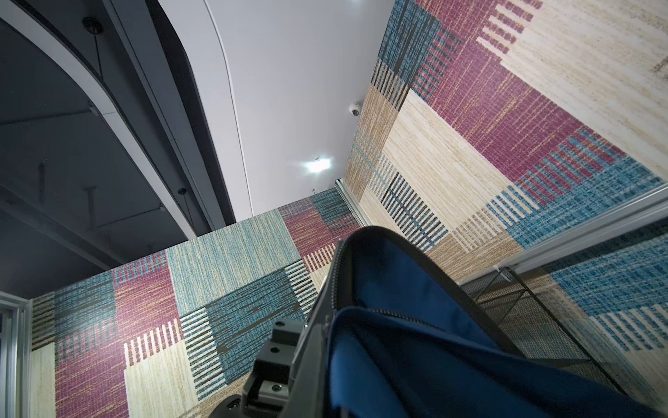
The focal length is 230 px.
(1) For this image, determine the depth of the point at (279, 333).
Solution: Depth: 0.182 m.
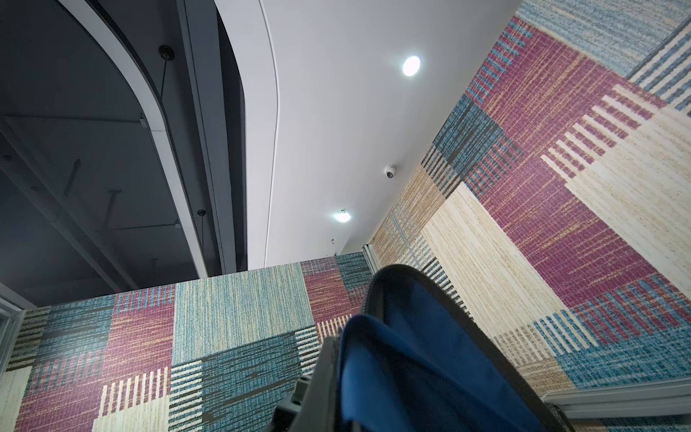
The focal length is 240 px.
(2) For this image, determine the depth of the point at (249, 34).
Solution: Depth: 1.278 m.
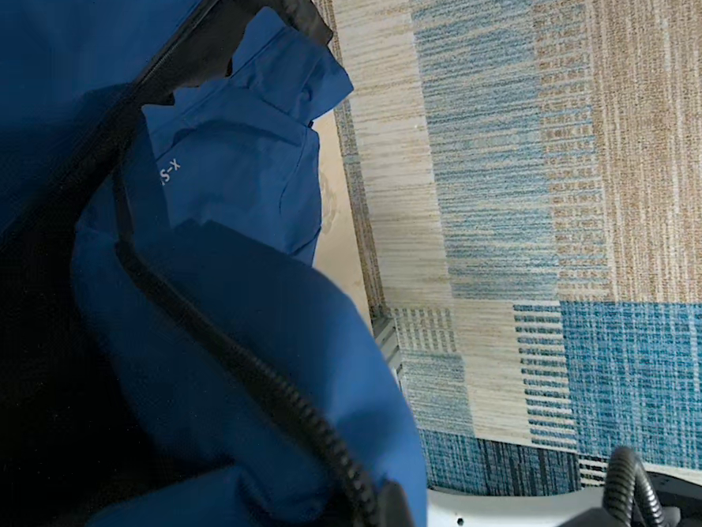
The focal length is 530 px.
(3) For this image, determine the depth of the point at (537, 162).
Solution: Depth: 0.632 m.
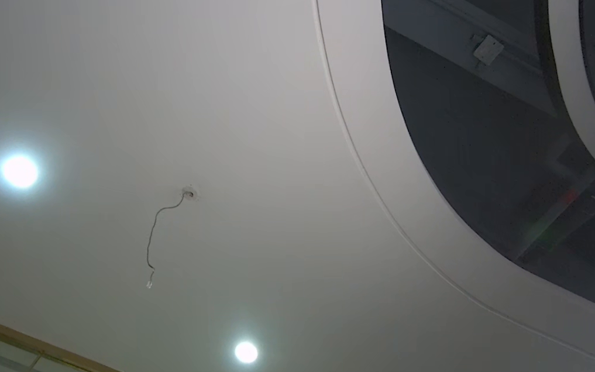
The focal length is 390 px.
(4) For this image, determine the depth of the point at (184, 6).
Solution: Depth: 1.356 m.
